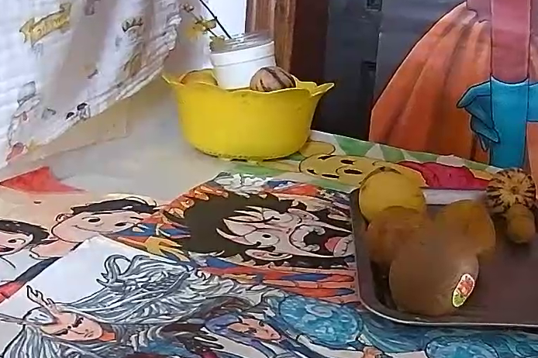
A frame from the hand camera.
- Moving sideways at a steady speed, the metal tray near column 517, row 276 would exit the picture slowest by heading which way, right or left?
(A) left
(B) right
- (A) left
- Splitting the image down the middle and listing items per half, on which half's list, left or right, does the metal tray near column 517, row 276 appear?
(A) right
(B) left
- (A) right
